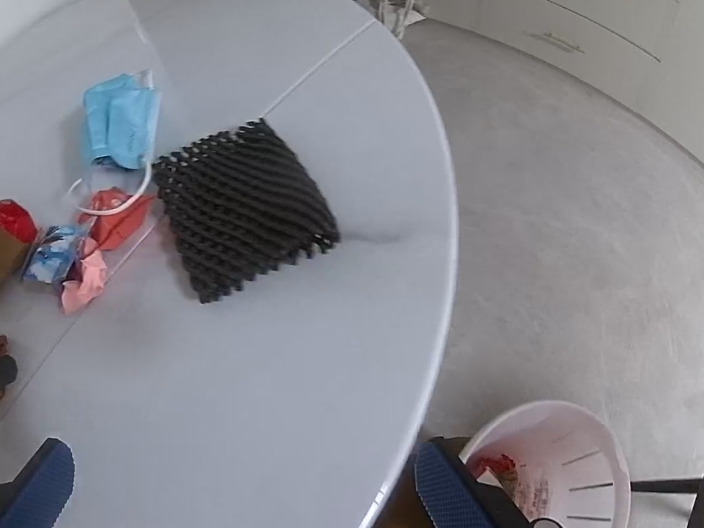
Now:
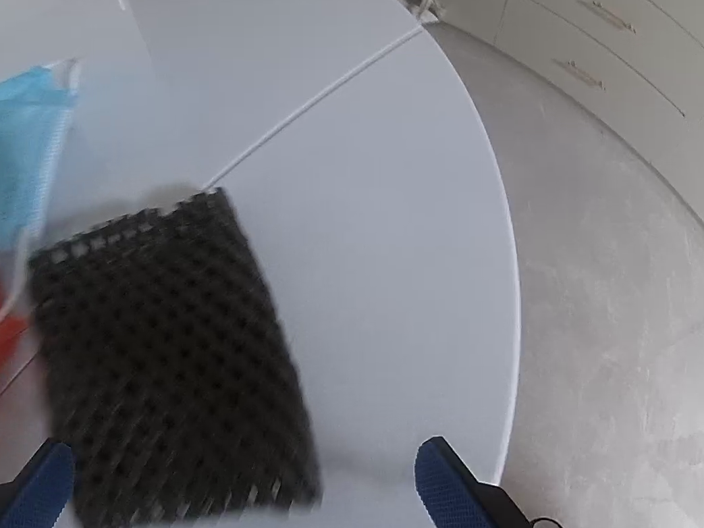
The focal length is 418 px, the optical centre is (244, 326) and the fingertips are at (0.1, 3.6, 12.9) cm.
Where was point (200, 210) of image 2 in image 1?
[253, 129]
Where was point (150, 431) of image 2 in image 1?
[238, 237]
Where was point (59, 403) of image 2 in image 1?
[180, 238]
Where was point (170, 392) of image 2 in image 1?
[247, 217]
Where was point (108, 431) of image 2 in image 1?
[211, 245]
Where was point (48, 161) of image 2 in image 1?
[152, 120]
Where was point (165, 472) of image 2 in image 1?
[248, 255]
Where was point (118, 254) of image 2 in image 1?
[209, 152]
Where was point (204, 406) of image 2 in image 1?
[268, 217]
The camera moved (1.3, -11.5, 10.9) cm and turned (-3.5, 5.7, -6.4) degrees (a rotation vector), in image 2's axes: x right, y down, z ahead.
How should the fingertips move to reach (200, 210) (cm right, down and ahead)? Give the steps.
Match in image 1: (253, 129)
Lens distortion: too large to triangulate
Depth ≈ 16.3 cm
Right of the camera = (x - centre x) × depth / focal length = (200 - 244) × 16.3 / 418 = -1.7 cm
Down from the camera = (y - centre y) × depth / focal length = (210 - 326) × 16.3 / 418 = -4.5 cm
Offset = (right, down, depth) - fingertips = (-1.7, -4.5, 16.3) - (0.1, 3.6, 12.9) = (-1.8, -8.1, 3.4) cm
Between the fingers? no
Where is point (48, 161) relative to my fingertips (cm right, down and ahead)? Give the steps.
Match in image 1: (152, 120)
Lens distortion: too large to triangulate
Depth ≈ 18.5 cm
Right of the camera ≈ -10.0 cm
Down from the camera ≈ -8.5 cm
Offset = (right, down, depth) - fingertips = (-10.0, -8.5, 18.5) - (0.1, 3.6, 12.9) = (-10.1, -12.1, 5.6) cm
Between the fingers? no
